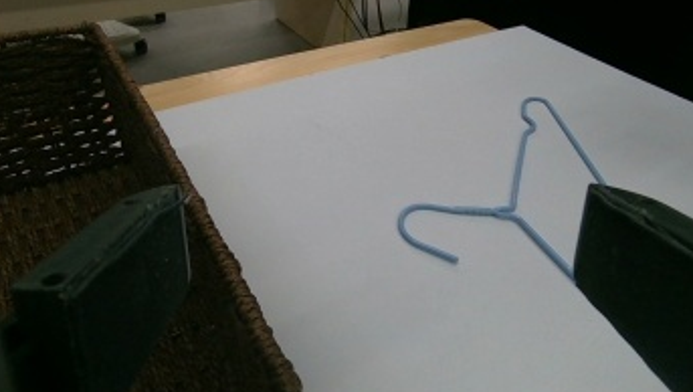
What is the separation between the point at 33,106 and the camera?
0.995 ft

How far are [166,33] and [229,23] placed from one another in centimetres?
29.9

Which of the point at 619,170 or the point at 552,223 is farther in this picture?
the point at 619,170

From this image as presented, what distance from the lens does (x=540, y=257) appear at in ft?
1.097

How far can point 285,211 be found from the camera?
34.6cm

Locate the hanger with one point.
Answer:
(514, 209)

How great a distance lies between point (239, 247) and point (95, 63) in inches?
6.66

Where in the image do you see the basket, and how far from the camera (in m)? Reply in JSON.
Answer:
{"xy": [37, 128], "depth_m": 0.313}

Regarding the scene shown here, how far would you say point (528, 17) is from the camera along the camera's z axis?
1.120 meters

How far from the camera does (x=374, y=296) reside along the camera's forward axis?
11.65 inches

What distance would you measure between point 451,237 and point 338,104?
0.207 metres

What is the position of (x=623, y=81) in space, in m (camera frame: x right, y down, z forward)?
(0.362, -0.150, 0.574)

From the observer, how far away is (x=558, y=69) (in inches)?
22.93

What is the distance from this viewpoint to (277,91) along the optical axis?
483mm

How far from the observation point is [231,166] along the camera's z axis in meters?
0.381

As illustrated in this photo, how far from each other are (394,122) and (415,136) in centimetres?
3.0

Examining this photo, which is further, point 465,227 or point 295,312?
point 465,227

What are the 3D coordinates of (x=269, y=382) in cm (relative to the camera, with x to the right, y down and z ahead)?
(-2.3, 5.6, 13.4)

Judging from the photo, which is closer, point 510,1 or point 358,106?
point 358,106
